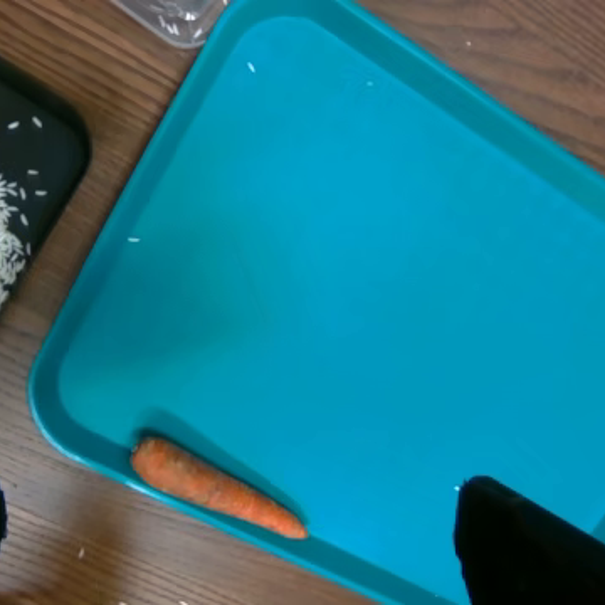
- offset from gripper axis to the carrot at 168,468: left by 4 cm, down by 15 cm
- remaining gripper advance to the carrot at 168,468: 17 cm
